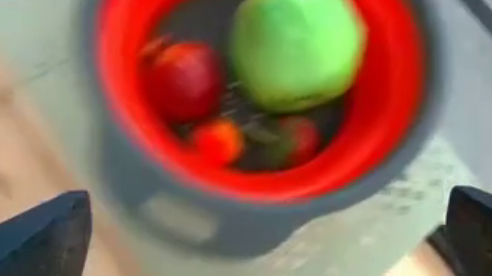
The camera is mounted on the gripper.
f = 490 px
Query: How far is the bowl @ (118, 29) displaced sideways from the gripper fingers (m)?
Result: 0.076 m left
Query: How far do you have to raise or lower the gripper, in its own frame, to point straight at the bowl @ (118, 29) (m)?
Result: 0.012 m up
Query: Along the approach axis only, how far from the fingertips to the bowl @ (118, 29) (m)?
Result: 0.181 m
